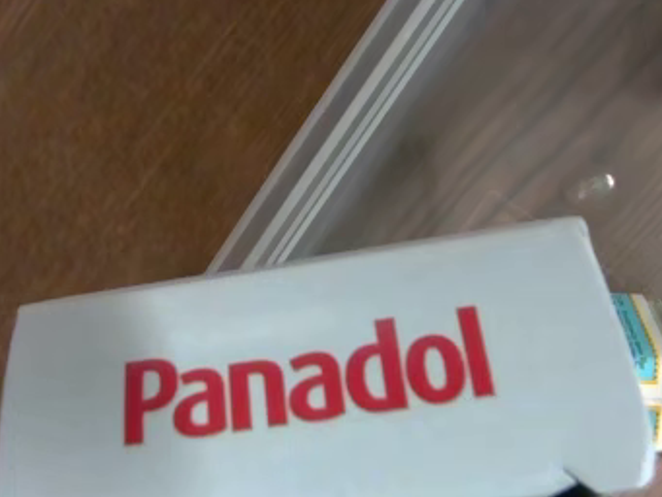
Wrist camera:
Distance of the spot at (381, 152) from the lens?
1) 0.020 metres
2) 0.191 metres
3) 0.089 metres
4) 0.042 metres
2)
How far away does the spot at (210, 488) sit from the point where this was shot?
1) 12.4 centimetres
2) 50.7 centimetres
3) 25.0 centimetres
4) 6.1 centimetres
4)
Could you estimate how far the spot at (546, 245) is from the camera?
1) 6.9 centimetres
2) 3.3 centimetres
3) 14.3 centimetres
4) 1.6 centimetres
1)
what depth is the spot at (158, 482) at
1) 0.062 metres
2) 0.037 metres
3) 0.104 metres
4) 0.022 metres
1)
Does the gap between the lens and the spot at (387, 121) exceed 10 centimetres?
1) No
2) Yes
2)
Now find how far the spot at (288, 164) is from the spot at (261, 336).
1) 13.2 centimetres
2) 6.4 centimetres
1)
